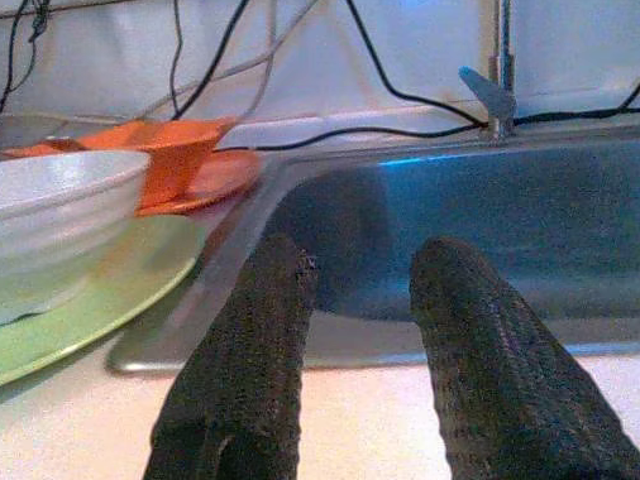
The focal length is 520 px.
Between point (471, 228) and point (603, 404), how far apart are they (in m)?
0.51

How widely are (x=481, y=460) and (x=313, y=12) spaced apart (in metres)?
0.57

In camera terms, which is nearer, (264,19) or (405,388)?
(405,388)

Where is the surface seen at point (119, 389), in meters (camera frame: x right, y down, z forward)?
(-0.078, 0.058, 0.200)

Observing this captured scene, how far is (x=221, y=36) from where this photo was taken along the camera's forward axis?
1.904 feet

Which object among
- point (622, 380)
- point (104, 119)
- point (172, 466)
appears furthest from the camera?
point (104, 119)

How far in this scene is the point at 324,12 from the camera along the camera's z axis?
0.56 metres

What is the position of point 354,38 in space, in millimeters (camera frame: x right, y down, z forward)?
(39, -228, 572)

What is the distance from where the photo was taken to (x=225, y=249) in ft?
1.12

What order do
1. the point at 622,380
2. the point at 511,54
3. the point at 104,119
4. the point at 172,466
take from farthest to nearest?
the point at 104,119
the point at 511,54
the point at 622,380
the point at 172,466

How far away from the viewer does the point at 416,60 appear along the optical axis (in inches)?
22.79

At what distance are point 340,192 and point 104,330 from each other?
1.109ft

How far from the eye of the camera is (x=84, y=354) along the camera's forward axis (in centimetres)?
22.3

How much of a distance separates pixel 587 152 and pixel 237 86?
1.285 ft

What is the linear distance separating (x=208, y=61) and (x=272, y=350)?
1.910 feet

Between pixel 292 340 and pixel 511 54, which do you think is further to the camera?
pixel 511 54

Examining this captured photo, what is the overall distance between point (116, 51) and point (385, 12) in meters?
0.32

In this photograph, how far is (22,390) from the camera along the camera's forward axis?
206 mm

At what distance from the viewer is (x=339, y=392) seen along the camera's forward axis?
18.6cm

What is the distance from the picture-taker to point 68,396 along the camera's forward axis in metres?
0.20

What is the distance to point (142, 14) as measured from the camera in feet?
1.92

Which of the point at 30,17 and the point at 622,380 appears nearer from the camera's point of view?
the point at 622,380

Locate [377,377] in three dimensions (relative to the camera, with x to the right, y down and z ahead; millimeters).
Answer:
(21, 51, 192)
